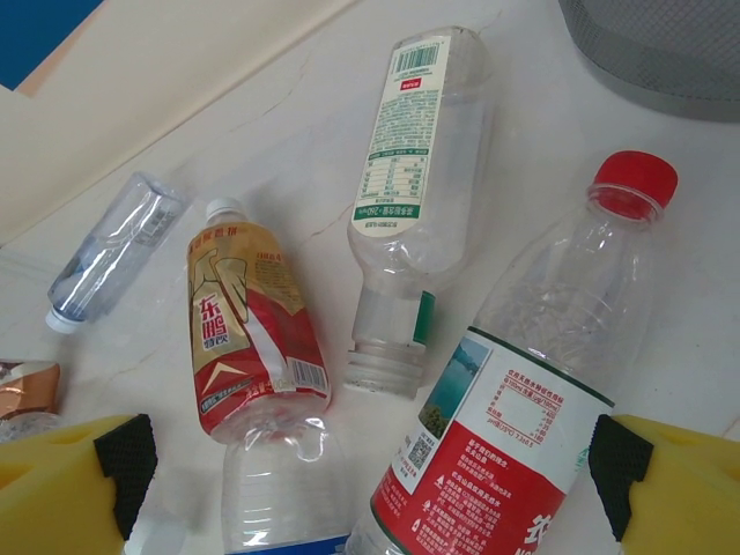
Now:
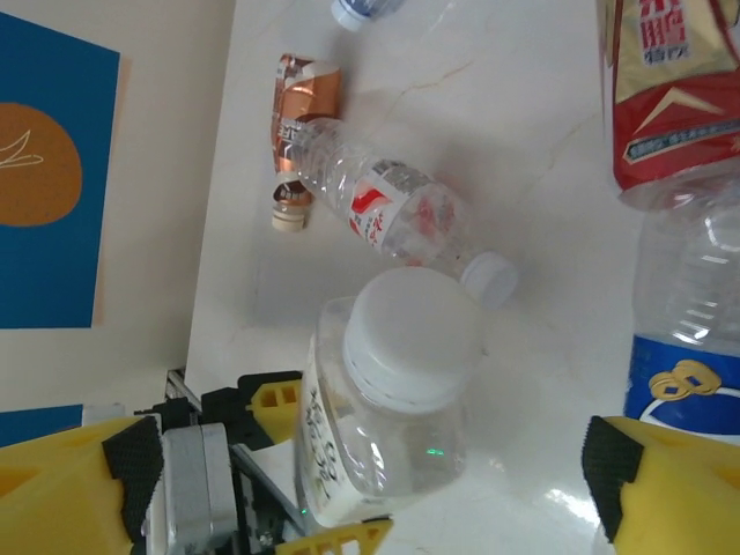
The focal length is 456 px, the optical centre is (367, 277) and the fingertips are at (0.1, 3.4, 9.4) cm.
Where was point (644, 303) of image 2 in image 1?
[226, 525]
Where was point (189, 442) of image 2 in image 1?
out of view
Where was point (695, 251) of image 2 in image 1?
[244, 472]
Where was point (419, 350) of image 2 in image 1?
out of view
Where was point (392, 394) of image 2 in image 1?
out of view
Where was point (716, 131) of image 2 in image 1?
[240, 386]
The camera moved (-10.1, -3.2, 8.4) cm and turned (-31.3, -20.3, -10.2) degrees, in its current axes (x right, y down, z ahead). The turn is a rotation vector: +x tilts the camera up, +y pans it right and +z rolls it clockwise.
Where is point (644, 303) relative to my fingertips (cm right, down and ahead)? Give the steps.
Same point in image 1: (226, 525)
Lens distortion: small
With the camera's turn undone = (226, 525) rotated by (31.3, 20.3, 10.2) degrees = (386, 239)
Parallax in x = 386 - 644 = -258 px
Pixels from centre = 386 - 367 = 19 px
Depth = (focal length × move right - pixels from centre × move ahead) / parallax = (456 × (-10.1) - 19 × 8.4) / (-258) = (-4605.6 - 159.6) / (-258) = -4765.2 / (-258) = 18.5 cm
Right of the camera ≈ 11.4 cm
Down from the camera ≈ 1.1 cm
From the fingertips = (right, down, depth) - fingertips = (11.4, 1.1, 18.5) - (0.1, 3.4, 9.4) = (11.3, -2.3, 9.1) cm
Between the fingers? no
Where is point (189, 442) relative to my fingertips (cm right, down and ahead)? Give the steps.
Same point in image 1: out of view, so can't triangulate
Estimated depth ≈ 17.5 cm
Right of the camera = (x - centre x) × depth / focal length = (189 - 367) × 17.5 / 456 = -6.8 cm
Down from the camera = (y - centre y) × depth / focal length = (442 - 277) × 17.5 / 456 = 6.3 cm
From the fingertips = (right, down, depth) - fingertips = (-6.8, 6.3, 17.5) - (0.1, 3.4, 9.4) = (-6.9, 2.9, 8.1) cm
Between the fingers? no
